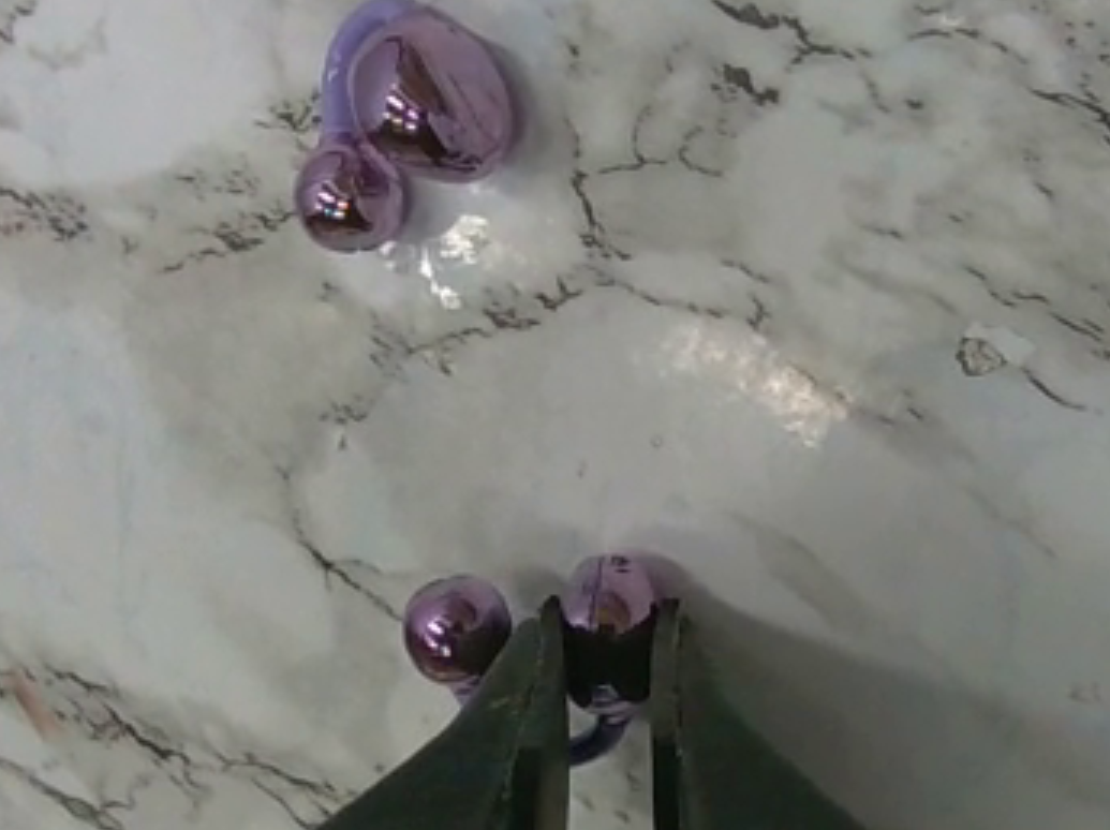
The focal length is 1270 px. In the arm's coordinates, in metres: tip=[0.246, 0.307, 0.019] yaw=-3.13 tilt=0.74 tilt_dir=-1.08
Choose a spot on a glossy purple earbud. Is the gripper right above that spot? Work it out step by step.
Glossy purple earbud: pixel (413, 94)
Where the gripper would land: (640, 634)
Offset right in the picture ≈ -0.017 m
Offset up in the picture ≈ 0.063 m
Picture right, in the arm's axes = (cos(yaw), sin(yaw)) = (cos(-3.13), sin(-3.13)) = (-1.000, -0.012)
Picture up, in the arm's axes = (-sin(yaw), cos(yaw)) = (0.012, -1.000)
Move = offset right · picture right + offset up · picture up = -0.017 · (-1.000, -0.012) + 0.063 · (0.012, -1.000) = (0.018, -0.063) m
New position = tip + move = (0.246, 0.307) + (0.018, -0.063) = (0.264, 0.244) m
Length of the move = √(0.018² + (-0.063)²) = 0.066 m
Lined up (within 0.02 m)? 0.066 ≥ 0.02, so no
